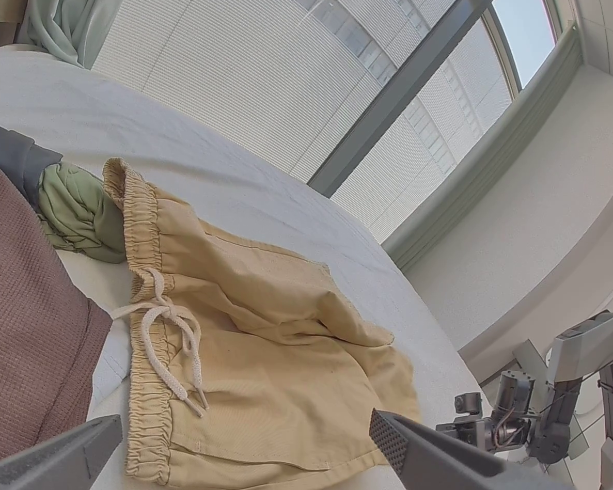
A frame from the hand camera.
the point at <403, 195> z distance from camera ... 1897 millimeters
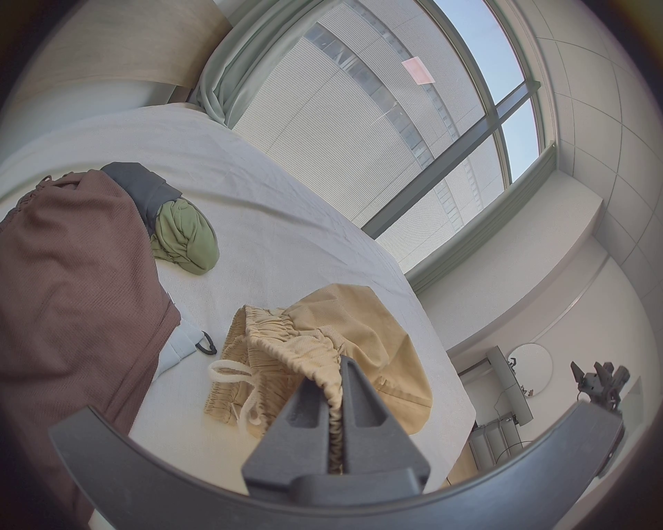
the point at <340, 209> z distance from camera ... 1431 millimeters
